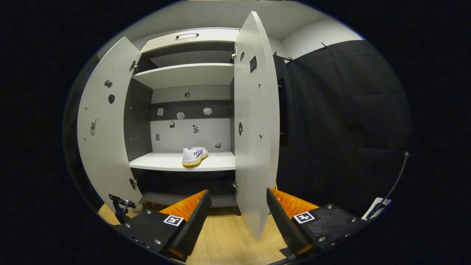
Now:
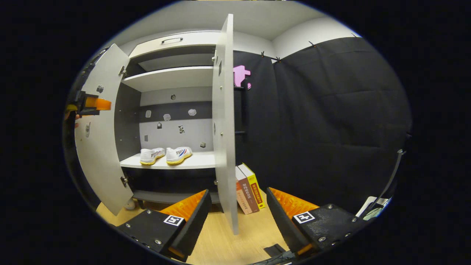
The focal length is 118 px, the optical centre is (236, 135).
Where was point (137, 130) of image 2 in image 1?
[148, 128]
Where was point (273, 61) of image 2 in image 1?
[285, 61]
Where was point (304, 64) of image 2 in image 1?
[318, 66]
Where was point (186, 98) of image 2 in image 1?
[201, 96]
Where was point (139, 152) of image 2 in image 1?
[150, 152]
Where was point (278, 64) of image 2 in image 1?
[291, 65]
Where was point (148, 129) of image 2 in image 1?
[159, 127]
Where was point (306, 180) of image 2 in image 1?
[318, 182]
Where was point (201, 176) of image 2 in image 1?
[214, 177]
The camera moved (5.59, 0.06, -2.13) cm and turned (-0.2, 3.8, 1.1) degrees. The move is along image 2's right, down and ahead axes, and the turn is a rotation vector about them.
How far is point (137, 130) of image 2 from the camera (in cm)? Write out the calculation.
In image 1: (148, 128)
Lens distortion: too large to triangulate
Estimated depth ≈ 54.4 cm
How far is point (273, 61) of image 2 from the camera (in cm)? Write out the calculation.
In image 1: (285, 61)
Lens distortion: too large to triangulate
Estimated depth ≈ 104.6 cm
